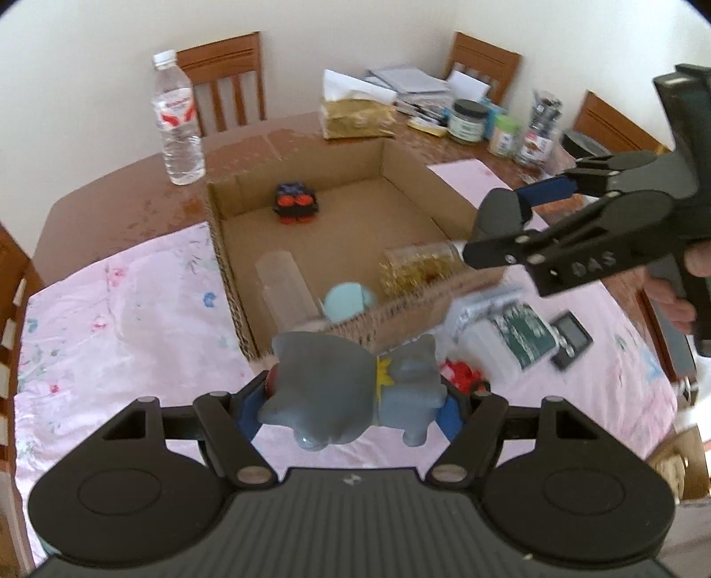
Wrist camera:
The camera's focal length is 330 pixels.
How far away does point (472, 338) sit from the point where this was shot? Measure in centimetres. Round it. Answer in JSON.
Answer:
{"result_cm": 27}
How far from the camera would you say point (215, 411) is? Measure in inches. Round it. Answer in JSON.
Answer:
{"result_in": 3}
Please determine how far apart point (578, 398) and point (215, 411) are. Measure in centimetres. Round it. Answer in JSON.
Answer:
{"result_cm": 33}
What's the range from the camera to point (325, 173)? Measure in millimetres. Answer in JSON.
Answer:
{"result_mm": 410}
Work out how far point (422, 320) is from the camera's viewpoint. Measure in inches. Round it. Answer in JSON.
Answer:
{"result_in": 11}
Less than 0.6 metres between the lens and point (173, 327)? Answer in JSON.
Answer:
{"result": true}
